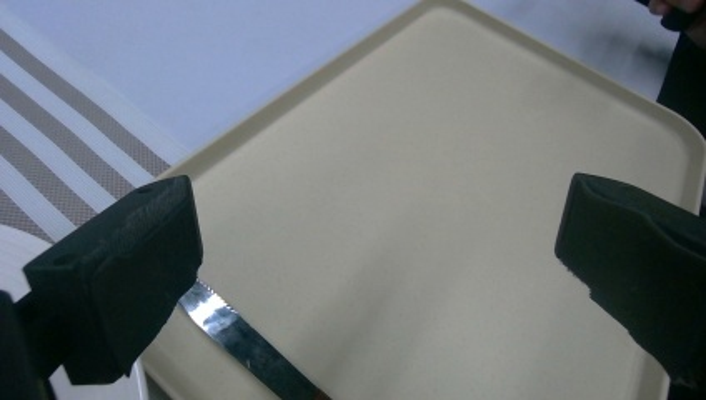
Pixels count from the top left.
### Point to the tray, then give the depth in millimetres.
(432,167), 244 millimetres

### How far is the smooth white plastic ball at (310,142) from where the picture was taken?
No smooth white plastic ball in view.

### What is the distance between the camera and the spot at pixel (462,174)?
246 millimetres.

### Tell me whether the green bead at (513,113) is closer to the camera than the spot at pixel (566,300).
Green bead not found.

